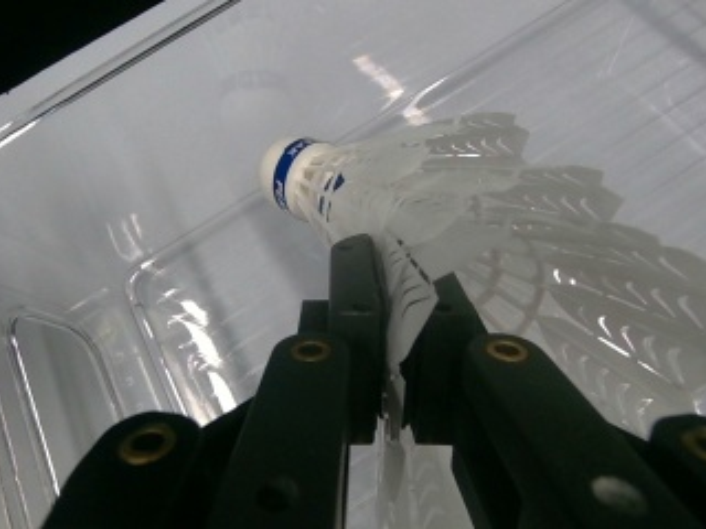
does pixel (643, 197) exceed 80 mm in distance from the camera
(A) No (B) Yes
(B) Yes
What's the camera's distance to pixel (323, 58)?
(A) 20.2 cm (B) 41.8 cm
(A) 20.2 cm
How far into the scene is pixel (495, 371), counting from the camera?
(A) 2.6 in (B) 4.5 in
(A) 2.6 in
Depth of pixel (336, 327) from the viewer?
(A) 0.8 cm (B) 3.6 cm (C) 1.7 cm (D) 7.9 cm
(D) 7.9 cm
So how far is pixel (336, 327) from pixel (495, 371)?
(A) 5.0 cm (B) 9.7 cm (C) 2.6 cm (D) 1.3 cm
(C) 2.6 cm
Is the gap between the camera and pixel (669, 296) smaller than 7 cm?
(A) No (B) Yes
(A) No
